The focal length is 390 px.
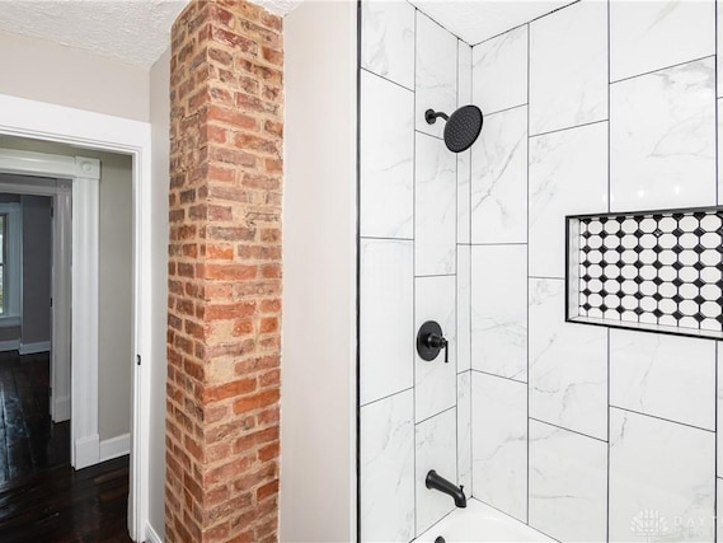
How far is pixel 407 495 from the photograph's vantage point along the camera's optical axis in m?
1.39

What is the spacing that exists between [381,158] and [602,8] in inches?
34.7

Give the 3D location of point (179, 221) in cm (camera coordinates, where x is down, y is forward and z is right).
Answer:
(-20, 156, -73)

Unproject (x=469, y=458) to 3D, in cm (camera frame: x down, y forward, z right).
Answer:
(80, 166, 46)

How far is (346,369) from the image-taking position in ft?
4.10

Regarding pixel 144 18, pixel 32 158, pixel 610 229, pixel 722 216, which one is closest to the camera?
pixel 722 216

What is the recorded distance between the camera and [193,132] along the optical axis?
1459 mm

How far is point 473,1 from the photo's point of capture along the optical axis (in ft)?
4.49

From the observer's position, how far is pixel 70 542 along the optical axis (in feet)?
6.62

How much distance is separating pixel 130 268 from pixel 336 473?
8.01 feet

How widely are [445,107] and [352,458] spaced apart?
1.33m

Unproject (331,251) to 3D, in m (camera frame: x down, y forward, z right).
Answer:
(-0.07, 1.30, -0.10)

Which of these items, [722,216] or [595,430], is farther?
[595,430]

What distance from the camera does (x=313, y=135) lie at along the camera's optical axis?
1383 mm

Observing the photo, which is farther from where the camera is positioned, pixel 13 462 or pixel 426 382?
pixel 13 462

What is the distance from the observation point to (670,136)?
1.15 meters

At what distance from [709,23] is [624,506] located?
1.46 meters

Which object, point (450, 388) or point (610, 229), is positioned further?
point (450, 388)

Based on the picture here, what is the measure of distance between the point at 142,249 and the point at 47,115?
0.65m

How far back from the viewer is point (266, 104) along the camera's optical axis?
1485 millimetres

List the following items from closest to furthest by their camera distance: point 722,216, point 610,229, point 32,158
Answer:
point 722,216 → point 610,229 → point 32,158

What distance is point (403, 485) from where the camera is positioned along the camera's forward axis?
1.37 m

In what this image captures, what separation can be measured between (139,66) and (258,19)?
790mm
